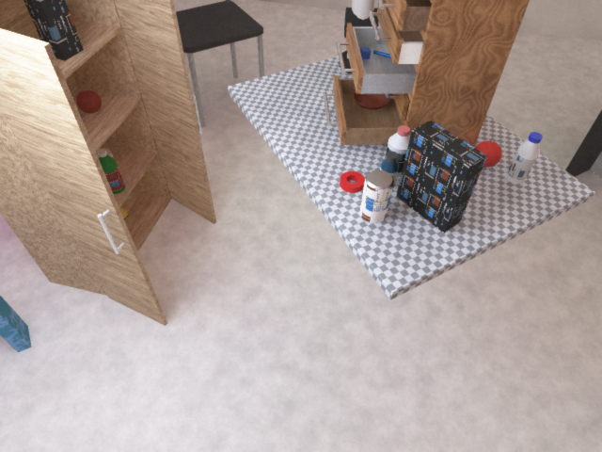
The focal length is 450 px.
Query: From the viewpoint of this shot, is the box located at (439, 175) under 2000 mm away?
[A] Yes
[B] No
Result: [A] Yes
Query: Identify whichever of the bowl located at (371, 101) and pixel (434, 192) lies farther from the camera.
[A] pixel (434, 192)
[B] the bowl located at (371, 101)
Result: [B] the bowl located at (371, 101)
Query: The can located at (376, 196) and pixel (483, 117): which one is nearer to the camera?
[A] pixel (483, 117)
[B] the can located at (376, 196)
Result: [B] the can located at (376, 196)
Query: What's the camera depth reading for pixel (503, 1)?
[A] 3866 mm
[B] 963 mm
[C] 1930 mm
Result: [B] 963 mm
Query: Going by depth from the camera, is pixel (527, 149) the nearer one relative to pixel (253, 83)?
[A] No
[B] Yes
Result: [B] Yes
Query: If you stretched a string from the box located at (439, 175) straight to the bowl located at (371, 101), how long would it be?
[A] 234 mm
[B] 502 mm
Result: [B] 502 mm
